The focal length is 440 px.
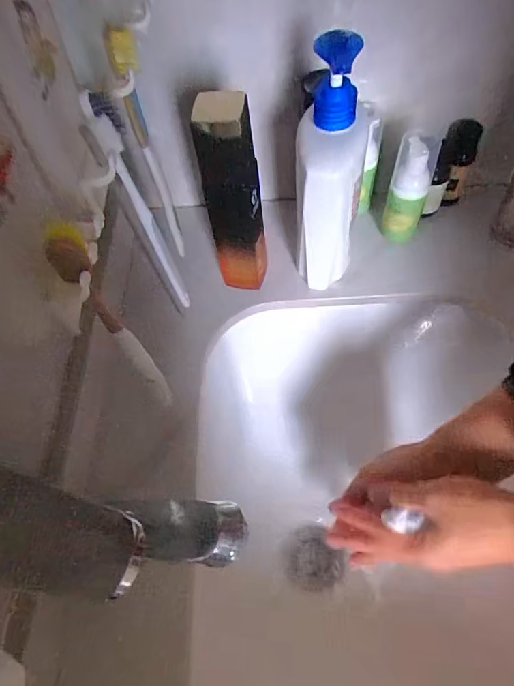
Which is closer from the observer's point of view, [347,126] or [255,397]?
[347,126]

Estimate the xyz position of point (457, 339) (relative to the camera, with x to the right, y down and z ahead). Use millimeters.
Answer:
(199, -3, 438)

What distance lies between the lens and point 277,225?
1.728ft

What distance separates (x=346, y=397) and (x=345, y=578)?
0.180 metres

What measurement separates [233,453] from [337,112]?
33.3cm

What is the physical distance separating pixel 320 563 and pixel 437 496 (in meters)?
0.194

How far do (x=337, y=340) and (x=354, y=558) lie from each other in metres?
0.203

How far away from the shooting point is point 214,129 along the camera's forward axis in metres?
0.293

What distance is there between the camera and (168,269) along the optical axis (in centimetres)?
31.8

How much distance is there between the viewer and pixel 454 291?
1.364ft

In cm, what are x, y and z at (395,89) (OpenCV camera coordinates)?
(12.5, -22.8, 40.3)

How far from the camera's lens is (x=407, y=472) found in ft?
1.122

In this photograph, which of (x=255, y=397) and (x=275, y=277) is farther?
(x=275, y=277)

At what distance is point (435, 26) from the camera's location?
346 millimetres

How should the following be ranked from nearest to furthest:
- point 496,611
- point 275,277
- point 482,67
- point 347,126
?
1. point 347,126
2. point 496,611
3. point 482,67
4. point 275,277

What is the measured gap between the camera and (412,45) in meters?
0.359

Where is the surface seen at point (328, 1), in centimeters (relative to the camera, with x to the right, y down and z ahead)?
(5.3, -25.3, 33.2)

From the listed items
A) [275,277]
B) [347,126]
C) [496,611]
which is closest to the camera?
[347,126]

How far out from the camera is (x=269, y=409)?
0.482 metres

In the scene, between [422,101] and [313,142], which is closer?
[313,142]

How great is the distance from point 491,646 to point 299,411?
259mm

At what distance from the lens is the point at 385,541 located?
1.072ft

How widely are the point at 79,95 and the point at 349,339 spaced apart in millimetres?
328
